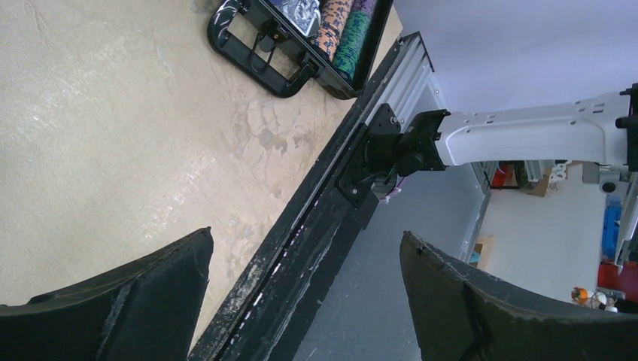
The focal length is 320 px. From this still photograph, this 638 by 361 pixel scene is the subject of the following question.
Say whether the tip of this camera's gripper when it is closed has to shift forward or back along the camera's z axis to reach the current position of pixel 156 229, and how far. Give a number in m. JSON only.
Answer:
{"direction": "forward", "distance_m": 0.188}

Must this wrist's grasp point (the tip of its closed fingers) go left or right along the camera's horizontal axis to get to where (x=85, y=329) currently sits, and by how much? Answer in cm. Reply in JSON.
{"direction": "left", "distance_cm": 4.1}

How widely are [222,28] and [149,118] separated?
126 mm

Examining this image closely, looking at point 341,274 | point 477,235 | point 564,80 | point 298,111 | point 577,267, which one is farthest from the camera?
point 577,267

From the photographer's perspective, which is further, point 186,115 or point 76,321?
point 186,115

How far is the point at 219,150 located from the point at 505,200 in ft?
9.341

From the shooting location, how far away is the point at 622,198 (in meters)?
0.718

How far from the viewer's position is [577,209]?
7.972ft

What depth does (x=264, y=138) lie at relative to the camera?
1.401 feet

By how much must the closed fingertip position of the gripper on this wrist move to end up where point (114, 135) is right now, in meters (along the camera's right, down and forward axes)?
(-0.192, -0.070, 0.157)

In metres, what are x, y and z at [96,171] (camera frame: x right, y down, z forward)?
(-0.210, -0.011, 0.296)

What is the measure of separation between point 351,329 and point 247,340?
0.212 meters

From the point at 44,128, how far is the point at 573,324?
0.357 meters

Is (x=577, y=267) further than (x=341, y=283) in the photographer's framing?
Yes

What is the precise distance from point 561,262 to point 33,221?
9.282ft

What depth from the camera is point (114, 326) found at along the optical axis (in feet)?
0.247

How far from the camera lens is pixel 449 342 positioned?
0.298 feet

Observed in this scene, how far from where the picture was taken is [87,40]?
28.7 cm

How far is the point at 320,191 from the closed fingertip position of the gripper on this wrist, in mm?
353

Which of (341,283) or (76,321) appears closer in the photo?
(76,321)

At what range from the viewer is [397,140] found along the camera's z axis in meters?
0.512

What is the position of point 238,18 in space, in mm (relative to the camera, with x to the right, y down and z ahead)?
(-103, -198, 386)

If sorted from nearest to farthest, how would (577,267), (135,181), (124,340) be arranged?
(124,340) < (135,181) < (577,267)

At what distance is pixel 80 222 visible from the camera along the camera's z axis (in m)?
0.289

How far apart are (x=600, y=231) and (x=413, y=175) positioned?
2.431 metres

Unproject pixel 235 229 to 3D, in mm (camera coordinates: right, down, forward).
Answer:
(-110, 58, 402)

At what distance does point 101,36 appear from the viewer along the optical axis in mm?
294
